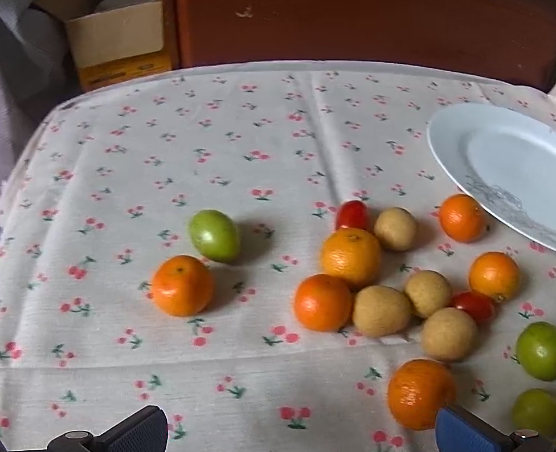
Prompt: Q: distance between point (x=207, y=363) and point (x=502, y=59)? [mm]
Response: 462 mm

Prompt: what depth is point (x=118, y=102) at
[mm]
Response: 388 mm

Prompt: how far away is point (x=338, y=409) from the camera in this shot
[mm]
Response: 182 mm

Prompt: From point (x=118, y=102), how far is point (x=338, y=409)? [mm]
Response: 348 mm

